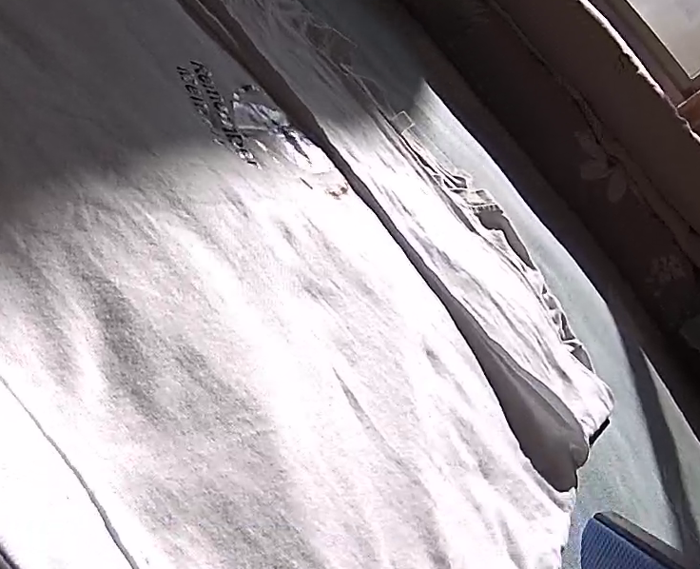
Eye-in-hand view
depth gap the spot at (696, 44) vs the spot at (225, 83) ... 203.6 centimetres.
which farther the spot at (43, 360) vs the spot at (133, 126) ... The spot at (133, 126).
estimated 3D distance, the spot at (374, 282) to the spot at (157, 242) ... 12.0 centimetres.
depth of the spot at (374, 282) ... 31.9 centimetres.
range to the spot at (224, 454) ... 19.0 centimetres.
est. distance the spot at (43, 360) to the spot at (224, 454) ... 5.7 centimetres.
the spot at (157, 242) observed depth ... 22.5 centimetres.
